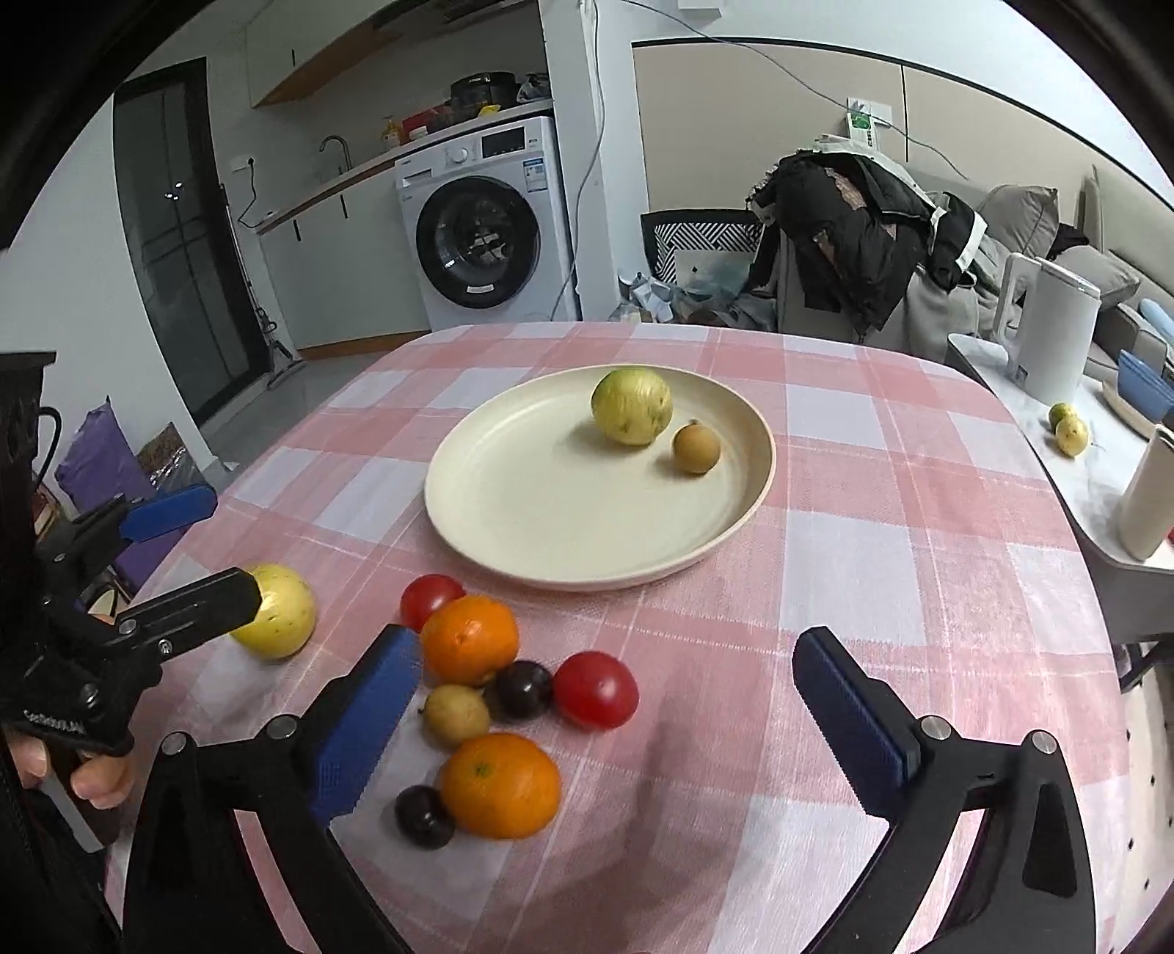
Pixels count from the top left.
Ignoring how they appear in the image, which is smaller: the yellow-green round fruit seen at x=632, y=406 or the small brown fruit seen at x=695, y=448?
The small brown fruit.
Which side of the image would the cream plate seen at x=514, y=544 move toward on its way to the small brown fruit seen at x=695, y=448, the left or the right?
Right.
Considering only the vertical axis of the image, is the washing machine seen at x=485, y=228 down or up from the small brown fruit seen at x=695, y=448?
Up.
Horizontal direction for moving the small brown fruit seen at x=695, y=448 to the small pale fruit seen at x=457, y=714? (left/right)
Left.
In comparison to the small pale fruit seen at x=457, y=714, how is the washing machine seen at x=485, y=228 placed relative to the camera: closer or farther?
Farther.
